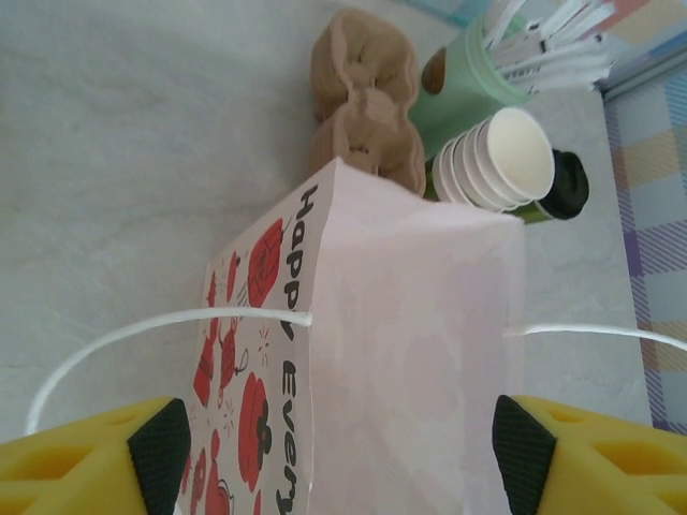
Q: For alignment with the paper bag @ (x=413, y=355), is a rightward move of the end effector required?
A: Yes.
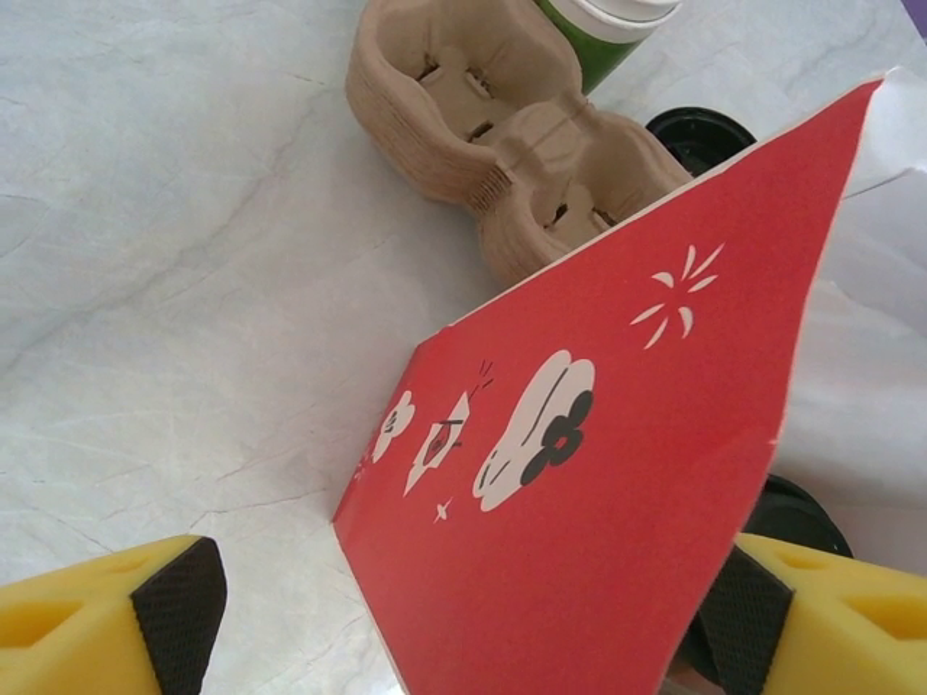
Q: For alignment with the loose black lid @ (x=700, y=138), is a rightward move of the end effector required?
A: Yes.
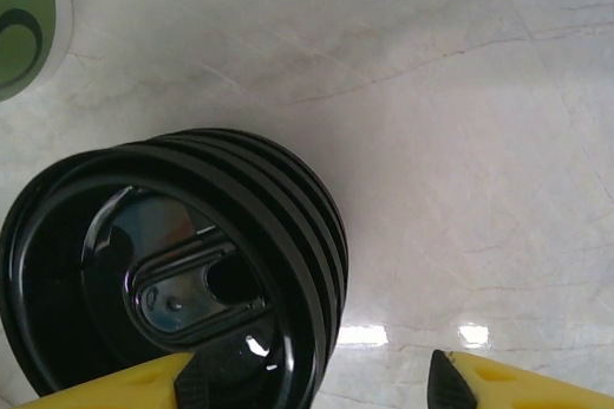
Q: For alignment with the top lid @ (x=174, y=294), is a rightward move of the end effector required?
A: No.
